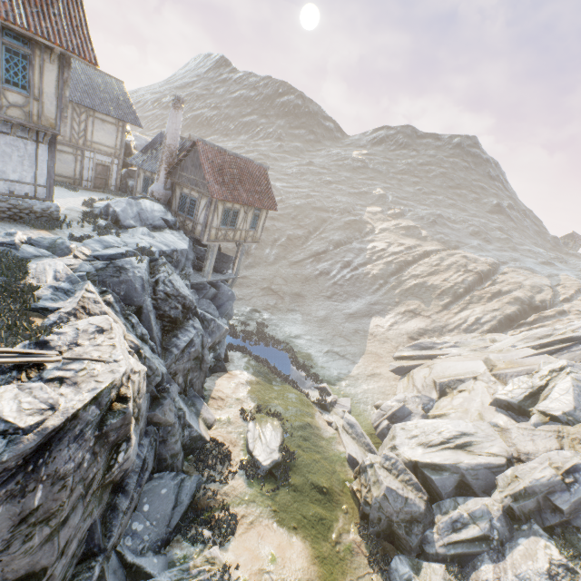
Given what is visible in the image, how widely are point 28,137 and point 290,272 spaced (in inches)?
1292

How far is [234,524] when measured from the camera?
11172 mm

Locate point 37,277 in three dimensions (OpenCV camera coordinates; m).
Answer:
(-7.56, -0.39, 8.69)

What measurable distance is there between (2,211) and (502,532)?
2492cm

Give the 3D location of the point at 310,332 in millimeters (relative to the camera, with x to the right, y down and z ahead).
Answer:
(2215, 4791, 32969)

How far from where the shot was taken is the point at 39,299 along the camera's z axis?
7.64 m

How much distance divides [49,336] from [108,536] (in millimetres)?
5267

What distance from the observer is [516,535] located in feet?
39.7

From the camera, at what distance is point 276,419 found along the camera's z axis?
1756 centimetres

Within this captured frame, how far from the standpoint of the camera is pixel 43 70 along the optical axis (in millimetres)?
11031

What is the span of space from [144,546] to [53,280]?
346 inches

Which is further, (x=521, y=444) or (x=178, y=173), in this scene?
(x=178, y=173)

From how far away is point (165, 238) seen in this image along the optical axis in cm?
1675

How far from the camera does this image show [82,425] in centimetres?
521

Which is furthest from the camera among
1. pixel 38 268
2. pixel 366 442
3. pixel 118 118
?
pixel 118 118

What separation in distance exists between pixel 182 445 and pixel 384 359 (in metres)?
22.9

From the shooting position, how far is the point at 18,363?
5.23m

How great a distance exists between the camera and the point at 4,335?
6.20 metres

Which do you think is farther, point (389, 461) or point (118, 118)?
point (118, 118)

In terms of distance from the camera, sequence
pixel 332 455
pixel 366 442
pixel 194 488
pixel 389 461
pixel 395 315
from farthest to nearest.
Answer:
pixel 395 315 > pixel 366 442 > pixel 332 455 > pixel 389 461 > pixel 194 488

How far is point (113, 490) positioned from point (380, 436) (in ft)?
58.2

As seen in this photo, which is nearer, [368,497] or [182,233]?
[368,497]

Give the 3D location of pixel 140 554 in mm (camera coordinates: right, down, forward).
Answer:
(-4586, 8050, 8867)
